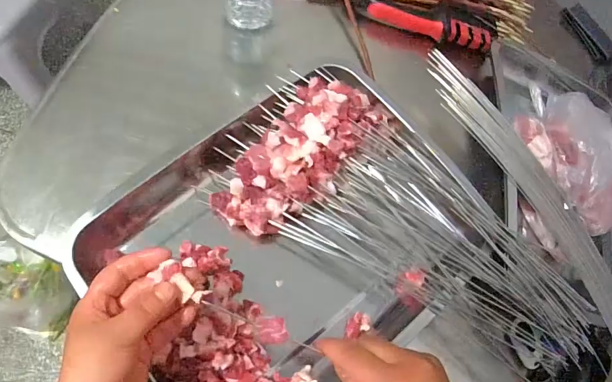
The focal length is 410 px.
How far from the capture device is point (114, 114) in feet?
1.369

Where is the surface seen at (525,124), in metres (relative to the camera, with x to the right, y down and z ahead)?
(0.261, -0.087, 0.426)

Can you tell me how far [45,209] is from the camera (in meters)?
0.360

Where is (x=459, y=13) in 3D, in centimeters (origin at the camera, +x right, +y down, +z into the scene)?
(22.9, -26.0, 51.9)

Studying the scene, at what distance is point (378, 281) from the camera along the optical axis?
40.1cm

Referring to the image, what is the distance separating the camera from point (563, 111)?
1.363 feet

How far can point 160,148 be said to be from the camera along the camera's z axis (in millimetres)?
406

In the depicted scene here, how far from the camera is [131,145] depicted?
402mm

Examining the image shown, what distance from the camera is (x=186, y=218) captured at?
380mm

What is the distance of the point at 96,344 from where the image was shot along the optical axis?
0.686ft

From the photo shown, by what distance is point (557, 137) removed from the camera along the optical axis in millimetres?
407
